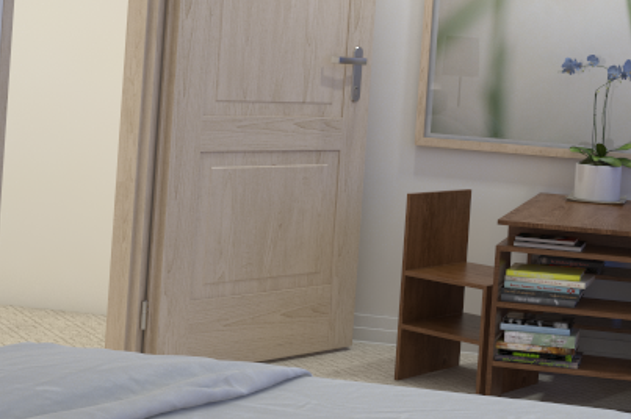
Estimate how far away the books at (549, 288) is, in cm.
412.8
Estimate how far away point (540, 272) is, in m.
4.120
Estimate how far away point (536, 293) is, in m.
4.114
